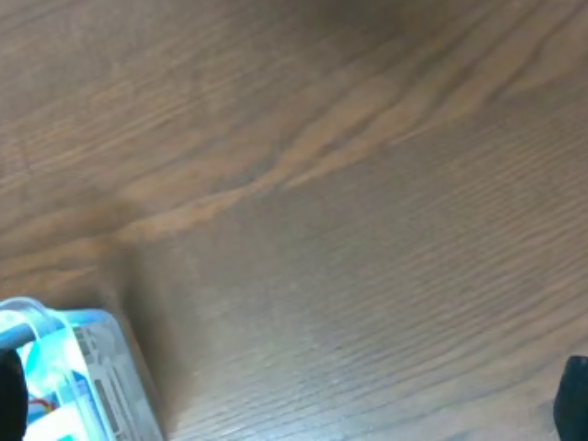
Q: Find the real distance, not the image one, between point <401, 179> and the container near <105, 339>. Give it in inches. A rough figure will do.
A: Around 9 in.
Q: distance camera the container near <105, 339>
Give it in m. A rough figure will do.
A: Somewhere near 0.35 m.
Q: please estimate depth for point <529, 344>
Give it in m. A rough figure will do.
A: Its depth is about 0.33 m.
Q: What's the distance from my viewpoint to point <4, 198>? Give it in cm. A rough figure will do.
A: Roughly 39 cm from the viewpoint.
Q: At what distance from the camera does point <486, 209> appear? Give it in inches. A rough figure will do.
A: Point <486, 209> sits about 13 in away.
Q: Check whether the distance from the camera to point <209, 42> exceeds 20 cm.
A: yes
